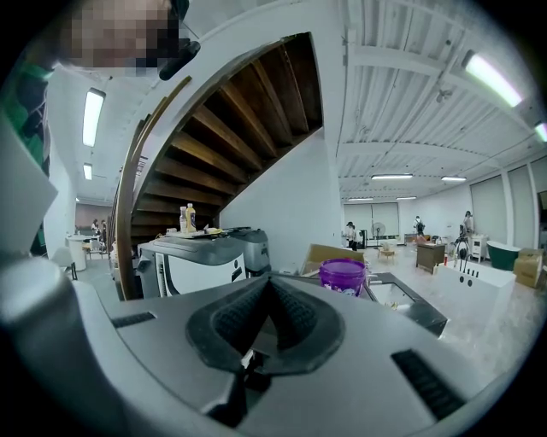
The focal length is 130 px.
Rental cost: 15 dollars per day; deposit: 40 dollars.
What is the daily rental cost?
15 dollars
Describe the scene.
A fisheye view shows a large white indoor workspace with bright ceiling lights and a staircase with wooden steps rising on the left. A purple bucket, a cardboard box and a grey-topped container with bottles on it sit beyond the gripper. Several people and some furniture are visible in the background.
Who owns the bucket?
The photo can't show who owns the bucket.
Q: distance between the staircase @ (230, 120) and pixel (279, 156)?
89.6 cm.
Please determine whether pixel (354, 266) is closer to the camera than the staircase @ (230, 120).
Yes.
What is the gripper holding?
Nothing that can be seen.
